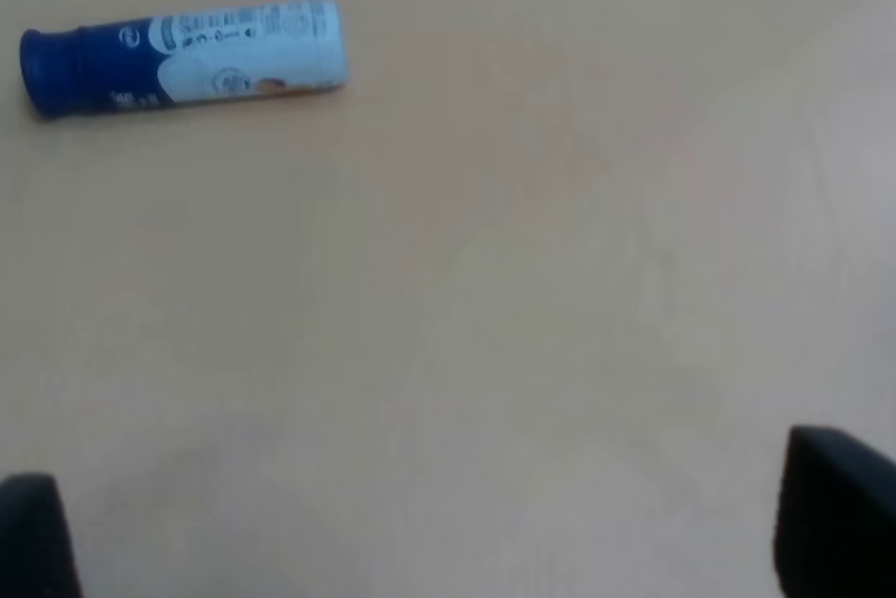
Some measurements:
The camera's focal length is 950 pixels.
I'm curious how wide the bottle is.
0.047 metres.

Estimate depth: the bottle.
0.535 metres.

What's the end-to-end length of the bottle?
0.174 metres.

